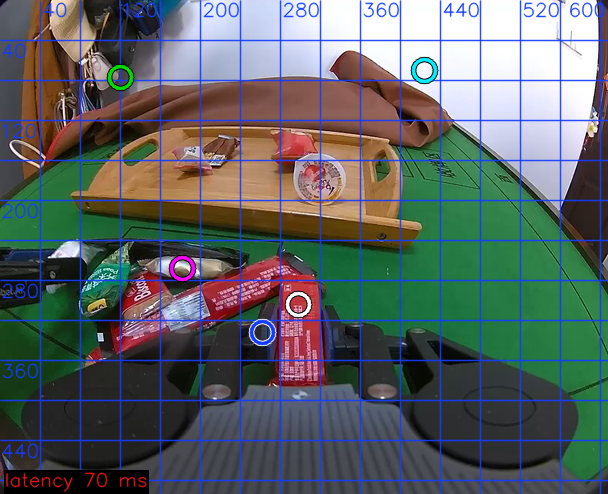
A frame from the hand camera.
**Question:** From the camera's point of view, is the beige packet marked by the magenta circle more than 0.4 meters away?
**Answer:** No

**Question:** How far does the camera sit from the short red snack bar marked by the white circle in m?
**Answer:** 0.136 meters

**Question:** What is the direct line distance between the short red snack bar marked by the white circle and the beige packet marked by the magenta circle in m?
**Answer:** 0.091 meters

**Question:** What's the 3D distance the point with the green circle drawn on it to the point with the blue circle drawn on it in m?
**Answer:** 1.375 meters

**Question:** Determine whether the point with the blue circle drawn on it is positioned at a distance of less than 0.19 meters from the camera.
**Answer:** Yes

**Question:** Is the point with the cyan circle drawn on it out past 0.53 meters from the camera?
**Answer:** Yes

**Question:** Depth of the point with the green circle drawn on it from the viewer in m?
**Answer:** 0.919 meters

